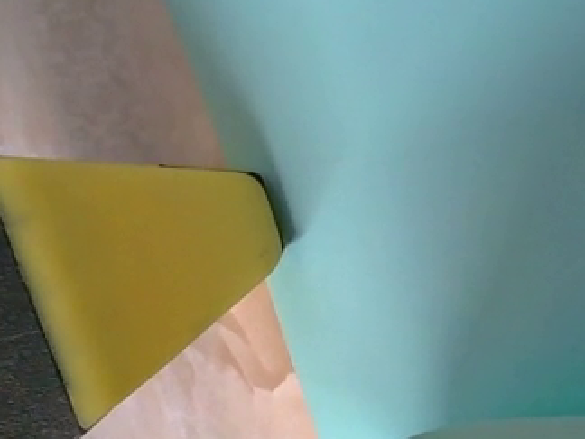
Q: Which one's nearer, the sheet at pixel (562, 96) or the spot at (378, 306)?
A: the sheet at pixel (562, 96)
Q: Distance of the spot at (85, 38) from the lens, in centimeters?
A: 16 cm
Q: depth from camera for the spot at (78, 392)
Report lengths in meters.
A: 0.09 m
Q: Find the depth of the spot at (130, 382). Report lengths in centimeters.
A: 9 cm
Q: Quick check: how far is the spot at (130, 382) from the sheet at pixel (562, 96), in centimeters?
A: 6 cm
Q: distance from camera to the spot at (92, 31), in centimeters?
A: 16 cm
